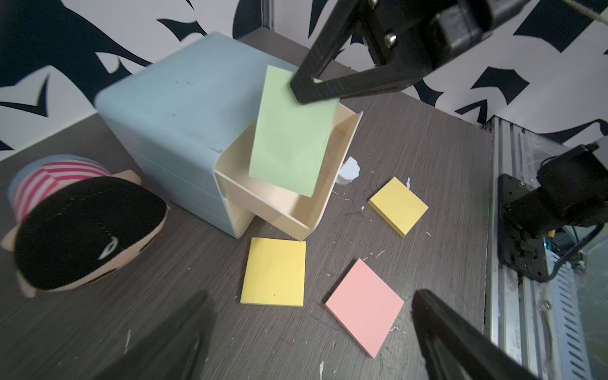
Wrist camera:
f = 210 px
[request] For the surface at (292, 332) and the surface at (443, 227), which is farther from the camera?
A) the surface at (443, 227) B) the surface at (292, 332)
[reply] A) the surface at (443, 227)
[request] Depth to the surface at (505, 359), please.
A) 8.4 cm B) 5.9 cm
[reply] B) 5.9 cm
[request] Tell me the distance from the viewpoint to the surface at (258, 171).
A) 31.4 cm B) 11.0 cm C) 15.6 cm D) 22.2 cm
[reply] C) 15.6 cm
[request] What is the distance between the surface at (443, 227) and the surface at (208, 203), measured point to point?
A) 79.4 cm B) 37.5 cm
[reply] B) 37.5 cm
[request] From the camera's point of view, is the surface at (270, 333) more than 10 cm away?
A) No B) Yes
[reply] B) Yes
